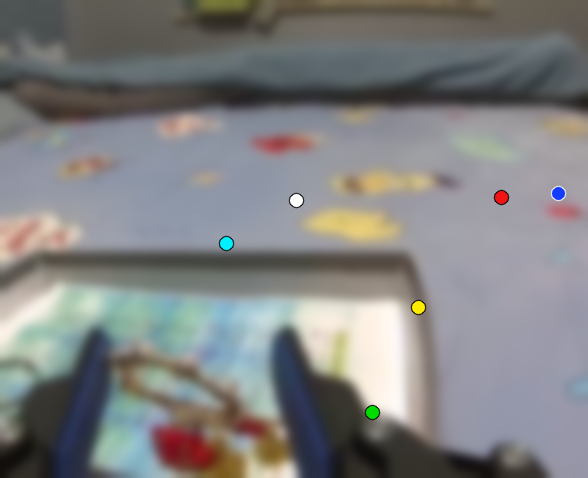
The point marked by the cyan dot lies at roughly 0.414 m from the camera.
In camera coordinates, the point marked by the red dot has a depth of 0.481 m.
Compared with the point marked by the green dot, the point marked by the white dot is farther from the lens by 0.301 m.
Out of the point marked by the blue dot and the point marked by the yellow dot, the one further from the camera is the point marked by the blue dot.
